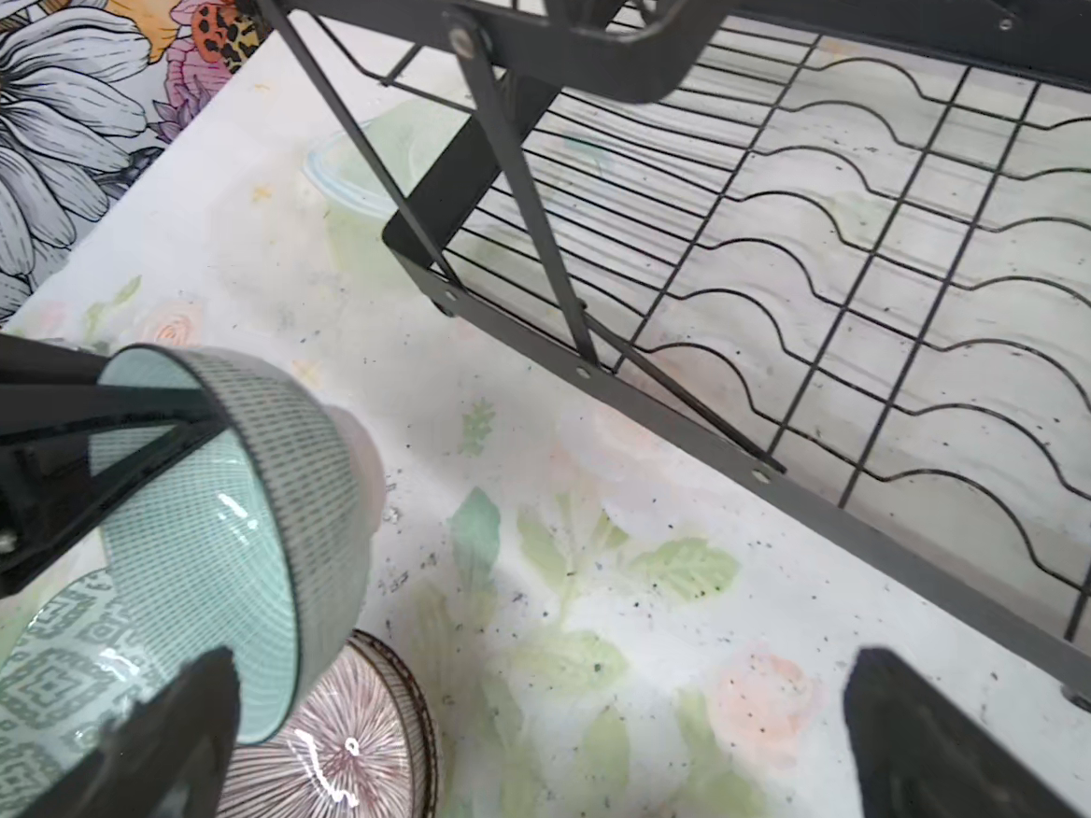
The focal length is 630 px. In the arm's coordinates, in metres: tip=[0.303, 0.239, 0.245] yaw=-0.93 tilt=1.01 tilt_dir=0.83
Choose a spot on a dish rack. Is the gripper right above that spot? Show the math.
Dish rack: pixel (956, 248)
Going straight down, the gripper lands at: (683, 696)
Gap right in the image ≈ 0.163 m
Gap up in the image ≈ 0.187 m
Image right, in the arm's axes = (cos(yaw), sin(yaw)) = (cos(-0.93), sin(-0.93)) = (0.598, -0.802)
Image up, in the arm's axes = (-sin(yaw), cos(yaw)) = (0.802, 0.598)
Move = gap right × image right + gap up × image up = 0.163 × (0.598, -0.802) + 0.187 × (0.802, 0.598) = (0.247, -0.019) m
Goal = tip + move = (0.303, 0.239) + (0.247, -0.019) = (0.550, 0.220) m
Distance to move = √(0.247² + (-0.019)²) = 0.248 m
Lined up (within 0.02 m)? 0.248 ≥ 0.02, so no
